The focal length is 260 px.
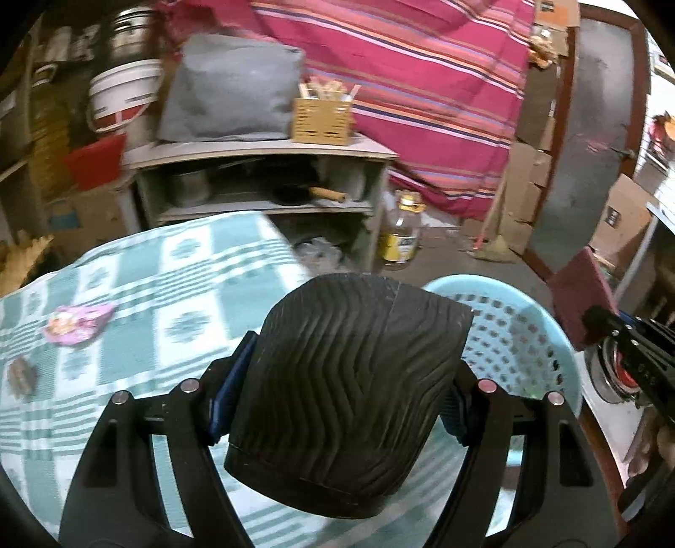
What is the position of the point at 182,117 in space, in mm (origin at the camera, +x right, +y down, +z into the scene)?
(-504, -494, 637)

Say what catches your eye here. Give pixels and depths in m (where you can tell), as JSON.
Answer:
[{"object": "light-blue basket", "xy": [527, 337], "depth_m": 0.295}, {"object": "black ribbed paper cup", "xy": [350, 371], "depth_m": 0.072}, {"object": "pink wrapper", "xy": [76, 323]}, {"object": "small brown scrap", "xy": [21, 375]}, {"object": "green checked tablecloth", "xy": [168, 295], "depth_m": 0.266}]

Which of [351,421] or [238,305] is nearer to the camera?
[351,421]

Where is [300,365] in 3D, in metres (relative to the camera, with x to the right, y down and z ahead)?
(-0.011, 0.029, 0.075)

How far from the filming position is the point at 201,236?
36.1 centimetres

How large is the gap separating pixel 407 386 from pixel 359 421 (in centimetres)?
1.8

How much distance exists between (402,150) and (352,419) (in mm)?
1169

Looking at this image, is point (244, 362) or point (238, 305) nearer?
point (244, 362)

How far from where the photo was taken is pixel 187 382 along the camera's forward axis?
73 mm

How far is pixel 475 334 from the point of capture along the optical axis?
1.177 feet

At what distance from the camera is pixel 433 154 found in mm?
1091

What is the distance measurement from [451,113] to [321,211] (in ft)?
2.672

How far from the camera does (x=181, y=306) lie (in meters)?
0.256

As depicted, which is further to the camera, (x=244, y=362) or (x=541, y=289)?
(x=541, y=289)

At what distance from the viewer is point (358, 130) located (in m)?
0.947

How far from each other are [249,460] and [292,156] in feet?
3.064

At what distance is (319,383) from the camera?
0.071 m

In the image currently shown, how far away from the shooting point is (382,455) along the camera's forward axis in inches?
2.38
